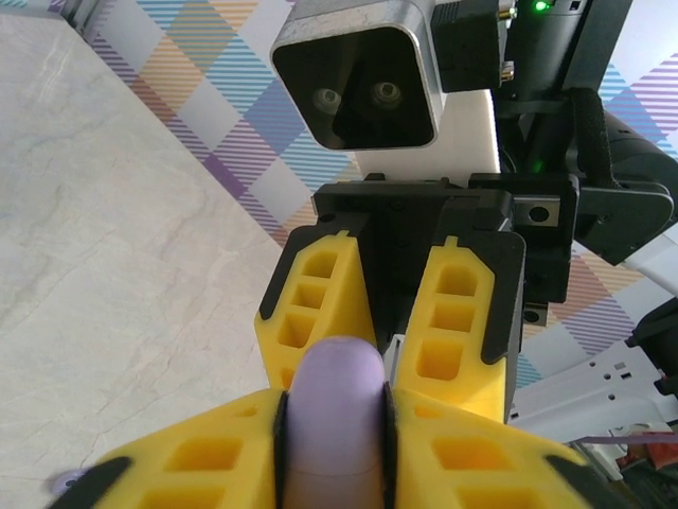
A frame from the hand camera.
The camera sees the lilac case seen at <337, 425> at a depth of 76 mm.
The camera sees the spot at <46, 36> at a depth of 566 mm.
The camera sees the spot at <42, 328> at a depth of 348 mm.
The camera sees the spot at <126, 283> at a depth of 433 mm.
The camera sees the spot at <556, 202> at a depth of 136 mm.
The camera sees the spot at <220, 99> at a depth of 689 mm.
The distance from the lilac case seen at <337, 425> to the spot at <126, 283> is 418 mm.
